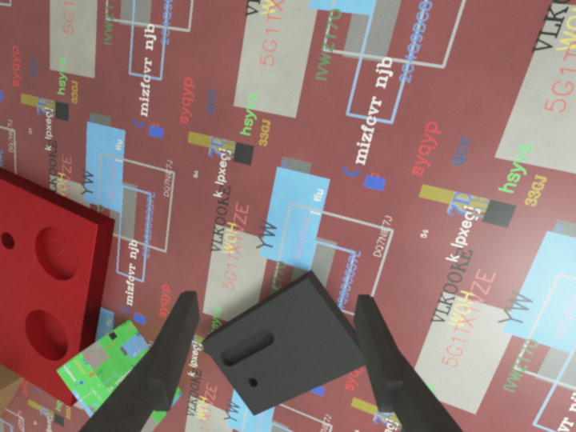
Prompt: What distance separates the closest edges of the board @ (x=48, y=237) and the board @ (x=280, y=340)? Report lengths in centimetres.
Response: 10.8

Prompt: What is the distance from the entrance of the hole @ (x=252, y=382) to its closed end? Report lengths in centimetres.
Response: 0.5

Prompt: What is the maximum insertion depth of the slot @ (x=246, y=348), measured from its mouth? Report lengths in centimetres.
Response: 0.5

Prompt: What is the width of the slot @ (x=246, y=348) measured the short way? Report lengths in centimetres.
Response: 1.3

